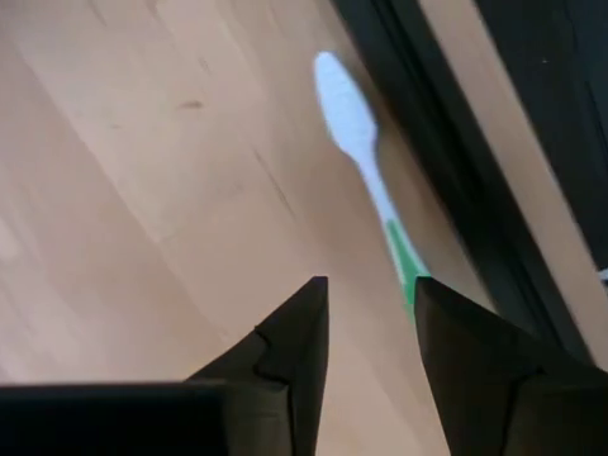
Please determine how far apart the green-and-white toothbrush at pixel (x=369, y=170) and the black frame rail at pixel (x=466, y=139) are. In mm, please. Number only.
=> 32
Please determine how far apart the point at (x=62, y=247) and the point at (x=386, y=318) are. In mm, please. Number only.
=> 127
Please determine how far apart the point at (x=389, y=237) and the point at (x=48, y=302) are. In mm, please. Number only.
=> 138
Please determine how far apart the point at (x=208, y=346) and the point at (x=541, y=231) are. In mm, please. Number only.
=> 131
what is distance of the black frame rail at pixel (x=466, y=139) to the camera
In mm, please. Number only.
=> 118
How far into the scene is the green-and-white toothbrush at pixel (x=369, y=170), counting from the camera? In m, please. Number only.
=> 0.135
